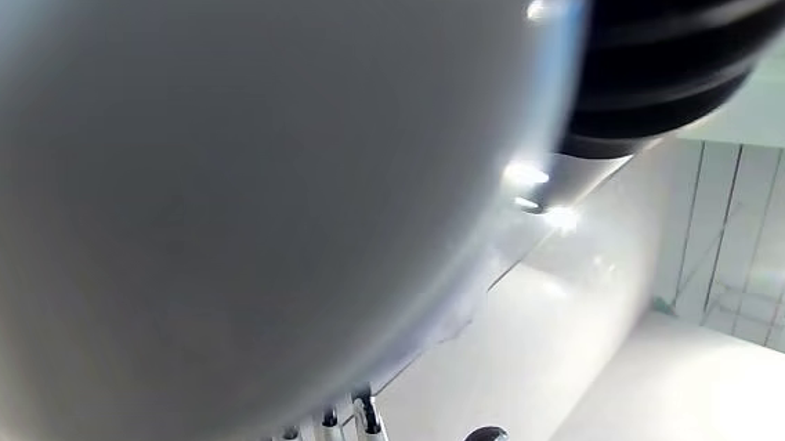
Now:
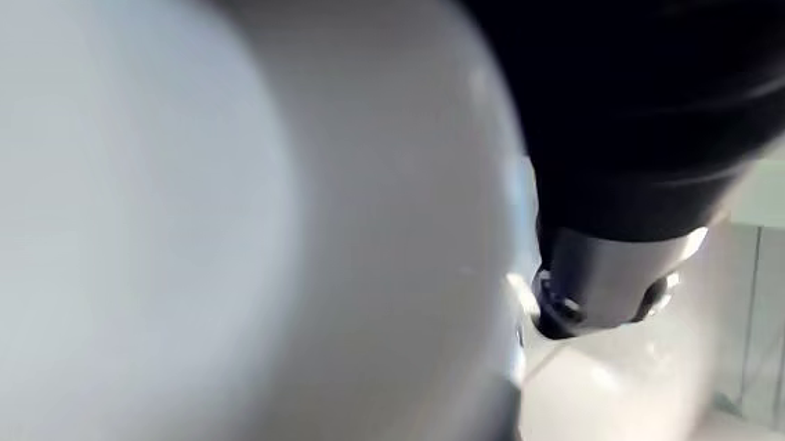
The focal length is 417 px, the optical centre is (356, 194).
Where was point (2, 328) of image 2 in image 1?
out of view
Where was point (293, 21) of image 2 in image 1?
out of view
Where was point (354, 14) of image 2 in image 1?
out of view
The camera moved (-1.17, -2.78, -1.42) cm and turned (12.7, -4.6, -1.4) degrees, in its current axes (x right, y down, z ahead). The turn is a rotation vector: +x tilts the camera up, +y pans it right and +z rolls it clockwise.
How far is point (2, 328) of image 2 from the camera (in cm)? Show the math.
Same point in image 1: out of view, so can't triangulate
Depth by eye ≈ 11.6 cm
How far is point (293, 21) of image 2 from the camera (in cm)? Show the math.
Same point in image 1: out of view, so can't triangulate
Depth by eye ≈ 16.5 cm
